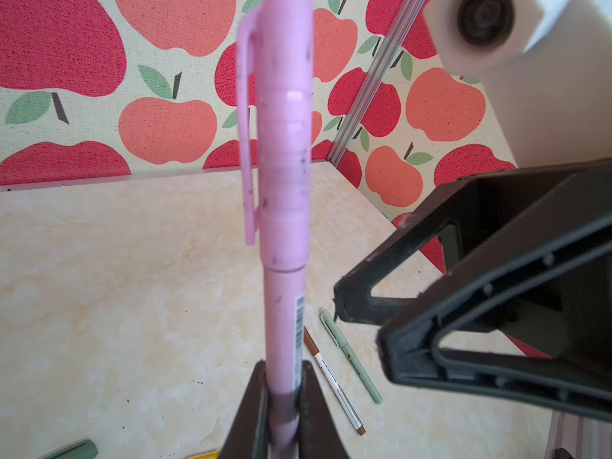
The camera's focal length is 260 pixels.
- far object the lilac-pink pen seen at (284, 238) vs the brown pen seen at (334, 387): the brown pen
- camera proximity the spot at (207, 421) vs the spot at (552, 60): the spot at (552, 60)
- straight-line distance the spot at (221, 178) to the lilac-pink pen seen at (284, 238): 0.546 meters
